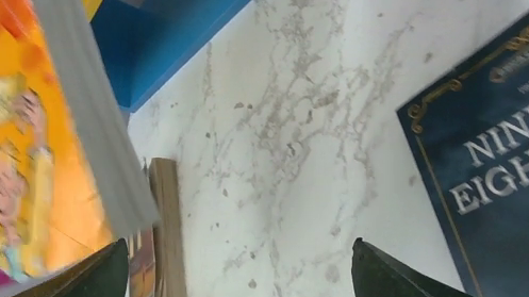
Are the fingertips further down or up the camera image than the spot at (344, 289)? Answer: Up.
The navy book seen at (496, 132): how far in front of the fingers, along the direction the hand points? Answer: About 0.073 metres.
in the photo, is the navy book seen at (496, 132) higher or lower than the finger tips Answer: Higher.
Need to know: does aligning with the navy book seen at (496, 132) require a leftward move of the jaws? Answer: Nope.
